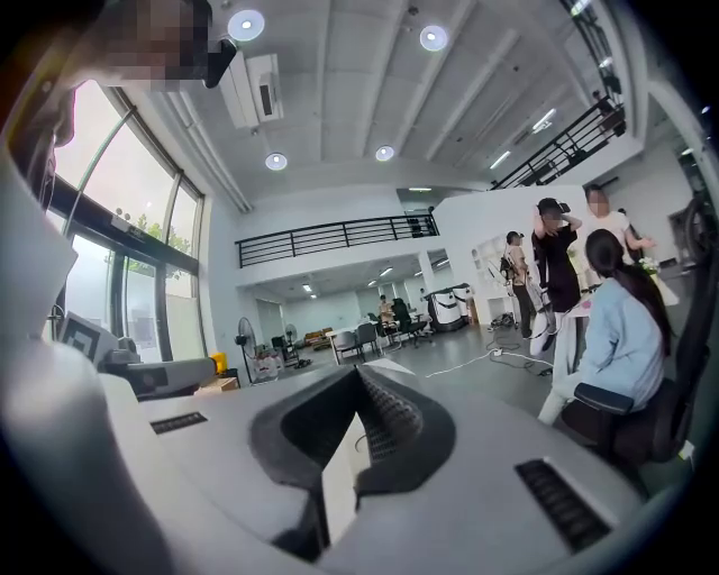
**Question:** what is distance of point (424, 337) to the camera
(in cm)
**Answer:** 392.7cm

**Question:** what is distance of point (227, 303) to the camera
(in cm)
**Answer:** 315.2cm

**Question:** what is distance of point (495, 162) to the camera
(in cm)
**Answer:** 488.1cm

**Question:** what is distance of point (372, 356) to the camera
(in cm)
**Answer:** 350.9cm

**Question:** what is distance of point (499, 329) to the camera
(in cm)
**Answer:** 268.2cm

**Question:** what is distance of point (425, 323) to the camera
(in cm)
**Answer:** 357.4cm

